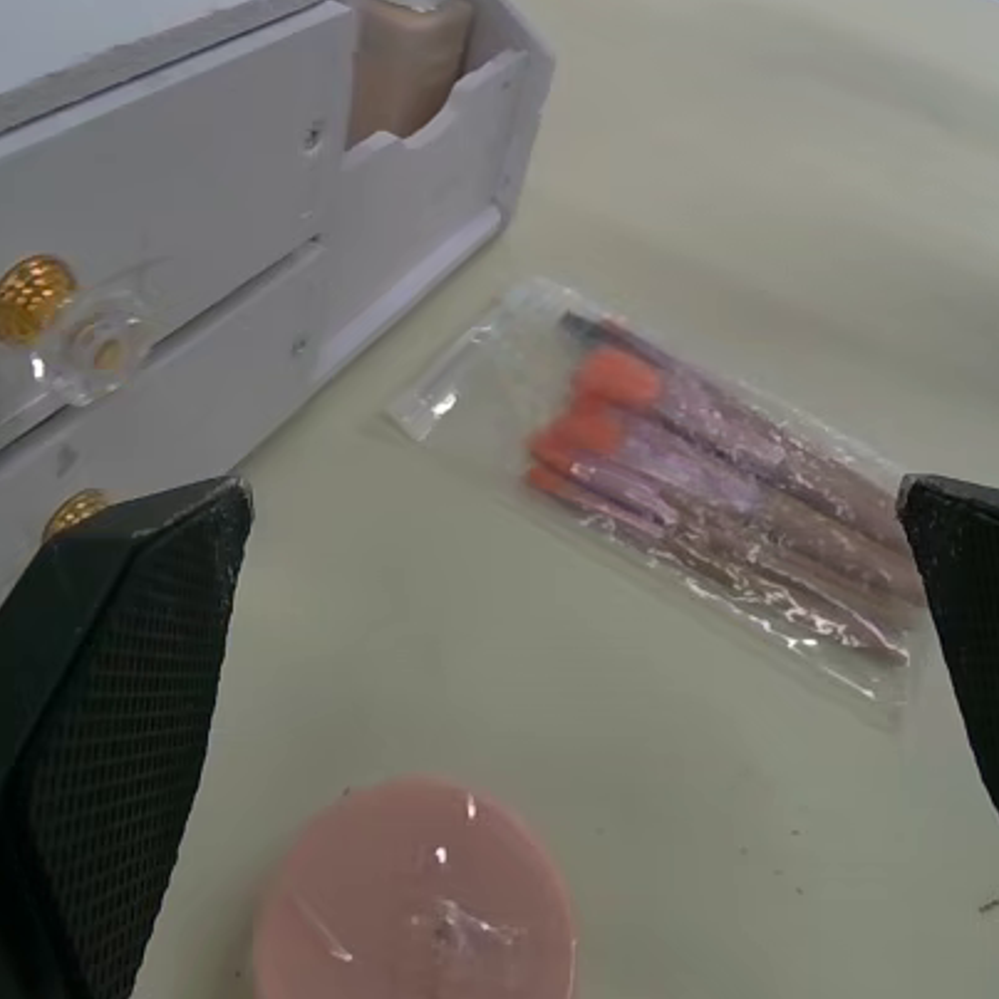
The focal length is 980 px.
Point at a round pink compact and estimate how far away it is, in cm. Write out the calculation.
Pixel: (417, 893)
Opposite edges: (271, 891), (563, 891)
Size in pixels = 563 - 271 = 292 px
True size: about 5.1 cm
Depth = focal length * true size / size in pixels = 980 * 5.1 / 292 = 17.1 cm
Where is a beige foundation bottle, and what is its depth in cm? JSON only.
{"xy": [417, 26], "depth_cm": 26.1}
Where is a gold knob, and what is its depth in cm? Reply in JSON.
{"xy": [35, 286], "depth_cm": 13.7}
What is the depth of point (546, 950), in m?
0.167
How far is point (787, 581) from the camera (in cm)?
24.2
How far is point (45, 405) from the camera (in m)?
0.150
